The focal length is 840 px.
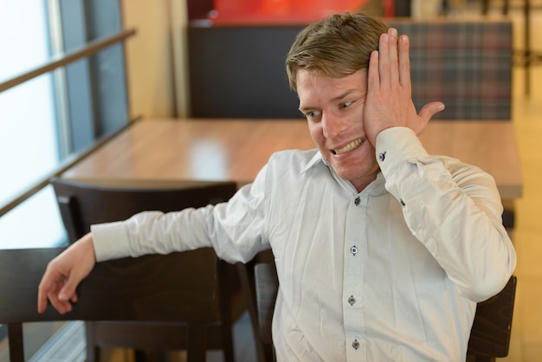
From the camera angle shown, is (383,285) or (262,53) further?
(262,53)

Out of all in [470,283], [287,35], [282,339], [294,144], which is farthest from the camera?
[287,35]

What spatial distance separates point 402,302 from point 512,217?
154 cm

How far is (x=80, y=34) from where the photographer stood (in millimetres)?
3264

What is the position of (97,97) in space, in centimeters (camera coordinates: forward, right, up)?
(346, -72, 34)

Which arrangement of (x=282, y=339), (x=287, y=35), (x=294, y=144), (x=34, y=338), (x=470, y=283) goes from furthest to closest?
(x=287, y=35) > (x=294, y=144) > (x=34, y=338) > (x=282, y=339) > (x=470, y=283)

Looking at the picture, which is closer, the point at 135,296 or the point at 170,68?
the point at 135,296

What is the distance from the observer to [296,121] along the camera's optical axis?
3.11 m

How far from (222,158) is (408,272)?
4.16 feet

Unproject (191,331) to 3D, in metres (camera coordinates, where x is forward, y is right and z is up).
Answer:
(1.64, -0.16, -0.29)

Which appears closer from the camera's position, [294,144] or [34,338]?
[34,338]

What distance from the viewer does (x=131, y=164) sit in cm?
262

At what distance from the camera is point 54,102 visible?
10.7 feet

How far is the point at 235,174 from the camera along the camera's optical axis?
97.0 inches

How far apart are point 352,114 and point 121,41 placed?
217cm

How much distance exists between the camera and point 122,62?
3.53 metres

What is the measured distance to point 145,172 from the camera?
252 centimetres

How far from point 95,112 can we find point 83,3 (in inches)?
17.1

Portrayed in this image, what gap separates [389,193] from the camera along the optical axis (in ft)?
4.98

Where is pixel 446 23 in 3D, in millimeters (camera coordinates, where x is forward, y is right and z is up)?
(3551, 743, 666)

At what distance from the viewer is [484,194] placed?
1.43m

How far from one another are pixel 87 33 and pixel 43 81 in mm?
280

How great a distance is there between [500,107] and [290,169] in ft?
7.04
